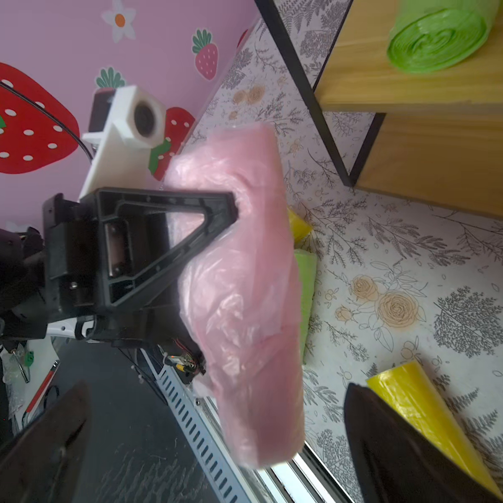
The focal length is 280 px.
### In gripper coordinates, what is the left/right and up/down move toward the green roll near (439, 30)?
To center the green roll near (439, 30) on the tool axis, the gripper moves 135 mm to the right and 121 mm up.

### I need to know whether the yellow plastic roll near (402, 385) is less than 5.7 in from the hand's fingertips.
No.

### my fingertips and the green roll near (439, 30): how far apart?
The green roll near (439, 30) is 233 mm away.

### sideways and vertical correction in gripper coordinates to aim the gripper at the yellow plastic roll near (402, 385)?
Move the gripper 176 mm to the right and 139 mm down.

